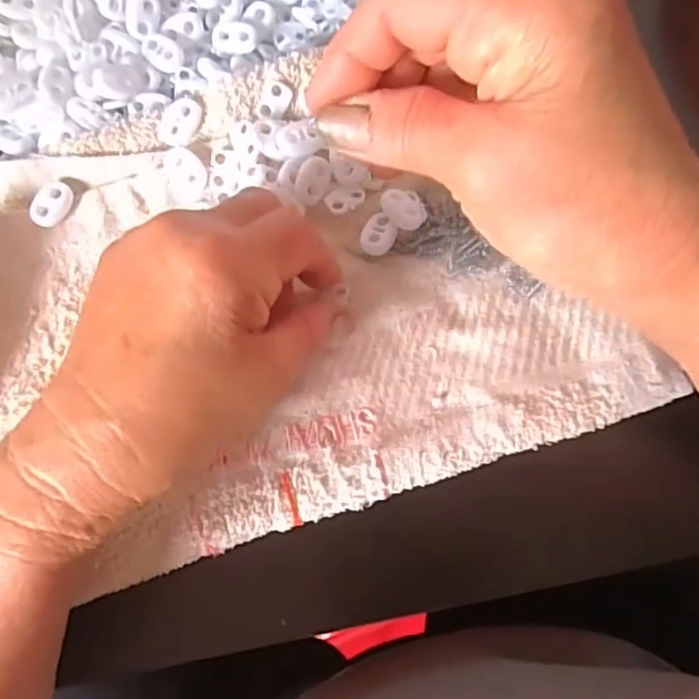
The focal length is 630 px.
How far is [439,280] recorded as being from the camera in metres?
0.281

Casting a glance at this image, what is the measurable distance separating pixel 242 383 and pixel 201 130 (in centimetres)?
15.2

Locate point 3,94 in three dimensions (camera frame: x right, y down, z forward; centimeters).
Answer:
(-16.6, -12.2, 30.3)

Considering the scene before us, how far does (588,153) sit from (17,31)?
0.976 ft

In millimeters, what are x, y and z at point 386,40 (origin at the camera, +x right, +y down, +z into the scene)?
(11, -87, 178)

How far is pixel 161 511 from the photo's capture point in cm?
25.0

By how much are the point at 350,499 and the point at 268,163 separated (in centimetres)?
15.6

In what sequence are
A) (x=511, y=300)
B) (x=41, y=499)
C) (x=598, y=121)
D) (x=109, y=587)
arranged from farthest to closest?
(x=511, y=300) > (x=109, y=587) > (x=41, y=499) > (x=598, y=121)

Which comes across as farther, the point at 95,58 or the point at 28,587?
the point at 95,58

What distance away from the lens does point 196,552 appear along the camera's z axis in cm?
24.6

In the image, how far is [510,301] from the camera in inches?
10.87

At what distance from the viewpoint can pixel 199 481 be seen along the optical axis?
25.4cm

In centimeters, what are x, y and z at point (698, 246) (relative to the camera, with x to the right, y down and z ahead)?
(9.0, -2.6, 16.2)

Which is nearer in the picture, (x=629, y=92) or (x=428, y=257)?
(x=629, y=92)

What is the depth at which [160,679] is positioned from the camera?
41.3cm

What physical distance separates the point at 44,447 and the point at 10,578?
1.53 inches

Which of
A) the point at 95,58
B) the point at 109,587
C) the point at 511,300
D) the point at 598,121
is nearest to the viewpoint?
the point at 598,121

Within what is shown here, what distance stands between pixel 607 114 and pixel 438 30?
5.0 centimetres

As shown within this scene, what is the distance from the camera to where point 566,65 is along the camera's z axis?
0.147 meters

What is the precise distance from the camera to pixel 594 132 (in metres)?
0.151

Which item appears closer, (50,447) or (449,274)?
(50,447)

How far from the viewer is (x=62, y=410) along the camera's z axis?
0.191 meters

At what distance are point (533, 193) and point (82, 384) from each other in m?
0.141
